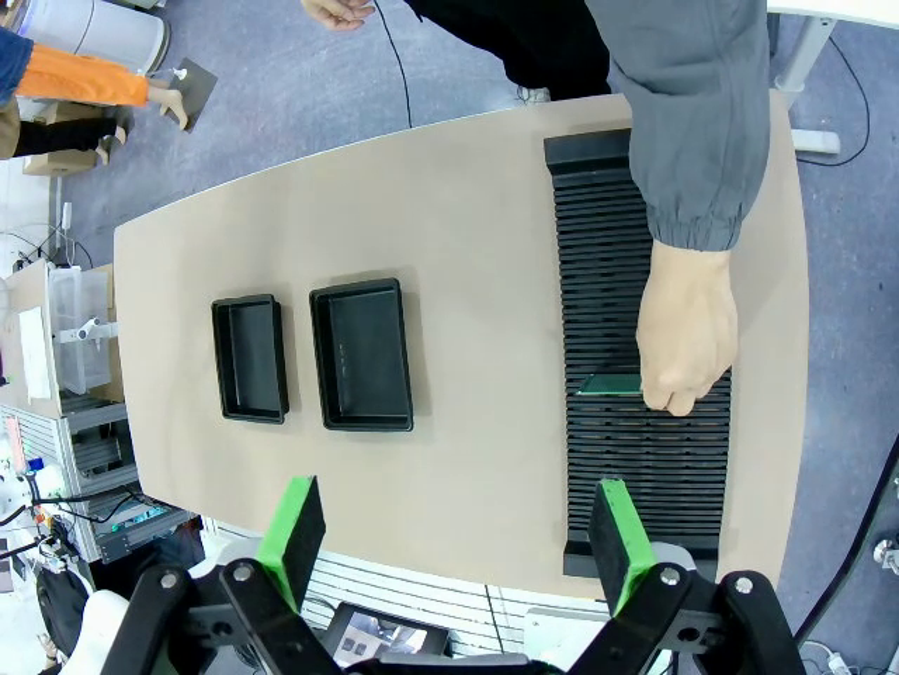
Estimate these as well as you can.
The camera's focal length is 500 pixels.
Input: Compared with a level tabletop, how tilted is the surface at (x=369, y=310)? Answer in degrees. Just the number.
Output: 1
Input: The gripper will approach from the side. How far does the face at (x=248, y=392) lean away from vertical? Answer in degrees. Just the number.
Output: 89
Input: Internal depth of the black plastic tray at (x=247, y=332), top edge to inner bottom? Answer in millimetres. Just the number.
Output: 29
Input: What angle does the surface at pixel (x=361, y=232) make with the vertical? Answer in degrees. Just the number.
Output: 90
